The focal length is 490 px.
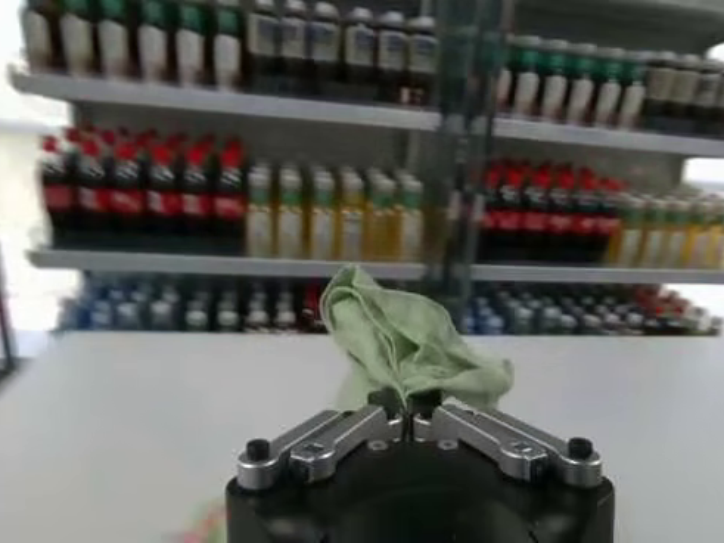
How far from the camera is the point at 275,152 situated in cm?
140.9

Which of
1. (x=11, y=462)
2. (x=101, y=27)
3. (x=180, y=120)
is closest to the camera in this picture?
(x=11, y=462)

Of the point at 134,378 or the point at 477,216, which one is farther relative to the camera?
the point at 477,216

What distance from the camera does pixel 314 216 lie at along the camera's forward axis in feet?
3.79

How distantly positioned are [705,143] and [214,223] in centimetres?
127.3

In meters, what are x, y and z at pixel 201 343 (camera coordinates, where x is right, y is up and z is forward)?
(-0.197, -0.088, 0.600)

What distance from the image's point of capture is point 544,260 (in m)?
1.30

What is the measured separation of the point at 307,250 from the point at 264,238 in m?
0.11

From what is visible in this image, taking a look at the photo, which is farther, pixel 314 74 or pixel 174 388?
pixel 314 74

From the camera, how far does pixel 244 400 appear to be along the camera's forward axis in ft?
1.64

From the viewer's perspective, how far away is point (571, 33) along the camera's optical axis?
4.811 feet

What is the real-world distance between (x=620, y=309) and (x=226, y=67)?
1.26 m

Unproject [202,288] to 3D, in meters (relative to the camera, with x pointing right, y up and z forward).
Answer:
(-0.433, -0.046, 1.331)

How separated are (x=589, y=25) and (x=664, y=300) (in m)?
0.87

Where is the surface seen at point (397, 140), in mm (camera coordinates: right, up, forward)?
(107, 392, 1470)

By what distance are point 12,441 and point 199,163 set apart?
2.598ft

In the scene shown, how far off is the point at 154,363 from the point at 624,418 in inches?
20.81

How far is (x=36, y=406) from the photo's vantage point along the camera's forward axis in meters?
0.46

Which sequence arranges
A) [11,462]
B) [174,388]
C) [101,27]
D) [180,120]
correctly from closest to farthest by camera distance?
[11,462] < [174,388] < [101,27] < [180,120]

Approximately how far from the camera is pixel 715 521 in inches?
15.64

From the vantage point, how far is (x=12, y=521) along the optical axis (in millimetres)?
344

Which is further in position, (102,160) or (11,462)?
(102,160)

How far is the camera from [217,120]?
1350 millimetres
